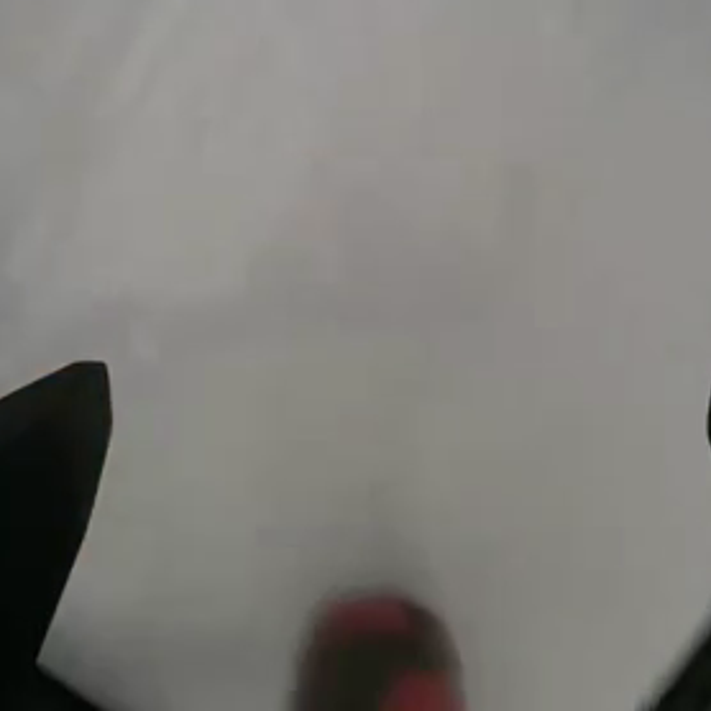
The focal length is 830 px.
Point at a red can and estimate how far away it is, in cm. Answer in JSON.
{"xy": [379, 661], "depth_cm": 29.5}
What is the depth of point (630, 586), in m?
0.32
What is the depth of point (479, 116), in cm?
31.0
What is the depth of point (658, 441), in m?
0.32
